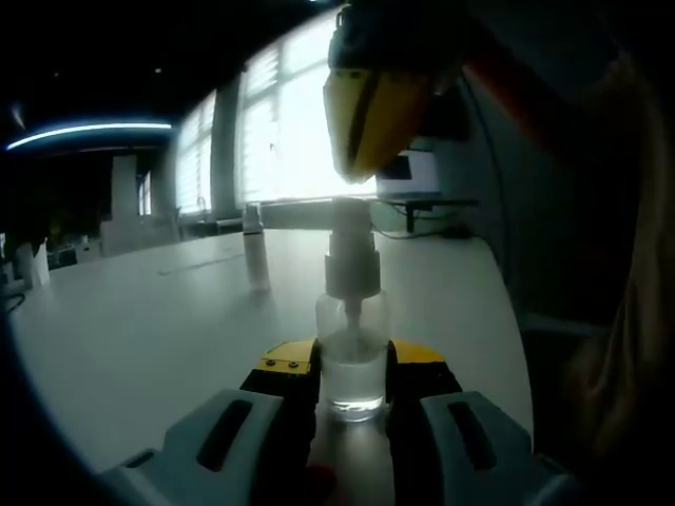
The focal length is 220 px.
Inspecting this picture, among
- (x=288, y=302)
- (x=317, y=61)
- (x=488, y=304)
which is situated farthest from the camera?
(x=317, y=61)

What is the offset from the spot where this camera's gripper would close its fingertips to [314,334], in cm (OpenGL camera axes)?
(-2.4, -3.1, -6.6)

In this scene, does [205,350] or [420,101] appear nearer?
[420,101]

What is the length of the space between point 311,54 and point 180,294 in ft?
6.82

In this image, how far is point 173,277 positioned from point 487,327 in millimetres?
515

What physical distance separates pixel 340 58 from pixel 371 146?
0.07 meters

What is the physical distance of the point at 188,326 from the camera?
18.8cm

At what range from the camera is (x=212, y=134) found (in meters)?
2.34

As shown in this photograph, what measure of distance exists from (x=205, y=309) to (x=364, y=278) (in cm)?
24.3

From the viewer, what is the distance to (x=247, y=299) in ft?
0.88

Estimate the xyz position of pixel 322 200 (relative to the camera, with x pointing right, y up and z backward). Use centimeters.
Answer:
(-15.6, 30.5, -158.4)

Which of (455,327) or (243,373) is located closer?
(243,373)

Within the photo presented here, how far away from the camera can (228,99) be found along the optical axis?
211.0 centimetres

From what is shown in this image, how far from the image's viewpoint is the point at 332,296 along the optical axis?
0.09 m

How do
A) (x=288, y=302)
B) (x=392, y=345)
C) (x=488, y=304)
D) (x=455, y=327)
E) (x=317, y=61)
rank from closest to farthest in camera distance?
1. (x=392, y=345)
2. (x=455, y=327)
3. (x=488, y=304)
4. (x=288, y=302)
5. (x=317, y=61)

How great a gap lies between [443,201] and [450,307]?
607mm

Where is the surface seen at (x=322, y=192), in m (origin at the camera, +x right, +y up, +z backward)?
(-0.158, 0.370, -1.594)

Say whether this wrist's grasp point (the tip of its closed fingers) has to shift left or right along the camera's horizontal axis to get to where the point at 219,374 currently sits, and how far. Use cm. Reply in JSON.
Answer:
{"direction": "left", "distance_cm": 8.9}

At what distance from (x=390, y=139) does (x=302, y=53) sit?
2232 millimetres

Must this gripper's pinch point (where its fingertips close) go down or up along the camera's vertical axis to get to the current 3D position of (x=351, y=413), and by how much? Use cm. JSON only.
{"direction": "down", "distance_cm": 3.8}

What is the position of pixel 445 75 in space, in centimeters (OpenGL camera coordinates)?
(5.3, 8.8, -8.4)

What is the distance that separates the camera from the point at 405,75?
3.10 inches

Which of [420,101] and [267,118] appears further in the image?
[267,118]

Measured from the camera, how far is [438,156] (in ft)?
3.21

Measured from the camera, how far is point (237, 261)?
483 millimetres

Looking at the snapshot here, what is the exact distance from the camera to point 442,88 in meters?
0.09

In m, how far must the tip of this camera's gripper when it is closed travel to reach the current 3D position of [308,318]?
0.10
